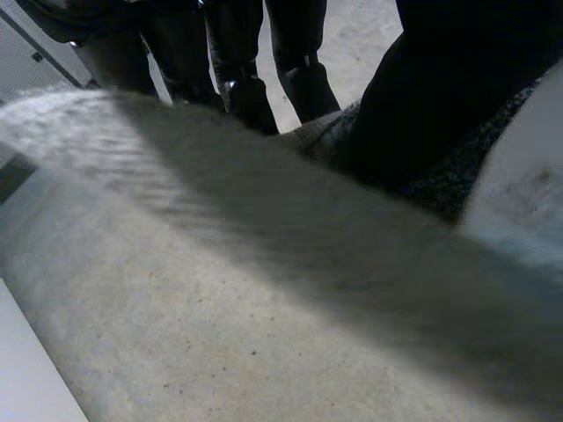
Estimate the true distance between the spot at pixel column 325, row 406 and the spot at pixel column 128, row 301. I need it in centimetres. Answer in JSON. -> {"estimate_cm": 47.7}
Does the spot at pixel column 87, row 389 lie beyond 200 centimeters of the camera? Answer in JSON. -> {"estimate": false}
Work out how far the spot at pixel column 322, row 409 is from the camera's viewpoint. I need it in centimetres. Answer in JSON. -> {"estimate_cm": 54.3}
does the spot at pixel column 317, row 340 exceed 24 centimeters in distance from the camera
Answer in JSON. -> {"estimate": true}
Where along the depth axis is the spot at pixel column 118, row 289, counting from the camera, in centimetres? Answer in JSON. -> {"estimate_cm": 79.0}
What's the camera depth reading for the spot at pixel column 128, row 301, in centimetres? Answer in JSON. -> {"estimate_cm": 76.3}
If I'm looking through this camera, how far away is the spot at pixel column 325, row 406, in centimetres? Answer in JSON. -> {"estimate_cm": 54.3}
